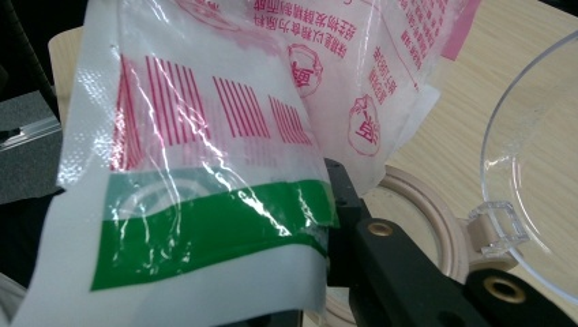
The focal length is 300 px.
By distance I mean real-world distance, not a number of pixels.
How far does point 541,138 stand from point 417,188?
21.4cm

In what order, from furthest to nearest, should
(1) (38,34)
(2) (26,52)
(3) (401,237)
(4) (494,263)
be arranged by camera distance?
(1) (38,34) → (2) (26,52) → (4) (494,263) → (3) (401,237)

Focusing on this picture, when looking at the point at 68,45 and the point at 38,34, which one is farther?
the point at 38,34

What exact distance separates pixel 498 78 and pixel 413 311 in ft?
1.166

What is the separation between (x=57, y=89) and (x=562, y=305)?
50.2 centimetres

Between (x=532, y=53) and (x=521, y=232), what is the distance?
32.9 centimetres

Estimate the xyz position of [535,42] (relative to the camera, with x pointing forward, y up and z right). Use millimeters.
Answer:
(346, 142, 290)

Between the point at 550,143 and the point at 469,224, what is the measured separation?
20.9 cm

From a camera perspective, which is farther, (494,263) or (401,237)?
(494,263)

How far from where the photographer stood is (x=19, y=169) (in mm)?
1096

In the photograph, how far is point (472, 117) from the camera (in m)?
0.284

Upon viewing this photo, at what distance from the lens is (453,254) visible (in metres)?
0.122

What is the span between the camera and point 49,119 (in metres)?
1.248

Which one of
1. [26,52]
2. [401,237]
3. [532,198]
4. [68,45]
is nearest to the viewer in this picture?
[401,237]

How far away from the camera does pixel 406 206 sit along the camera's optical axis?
0.139m

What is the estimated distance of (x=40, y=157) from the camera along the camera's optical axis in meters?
1.128

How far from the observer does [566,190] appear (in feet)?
0.774

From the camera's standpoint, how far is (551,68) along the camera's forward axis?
0.097m

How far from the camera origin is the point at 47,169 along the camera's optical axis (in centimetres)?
109.1

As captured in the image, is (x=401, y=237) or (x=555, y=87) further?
(x=555, y=87)

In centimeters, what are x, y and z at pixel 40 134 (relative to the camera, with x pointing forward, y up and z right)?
(120.1, 11.8, -101.4)

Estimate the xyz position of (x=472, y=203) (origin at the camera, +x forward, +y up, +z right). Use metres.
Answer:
(0.233, -0.032, 0.146)

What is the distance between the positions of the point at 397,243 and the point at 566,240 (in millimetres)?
234
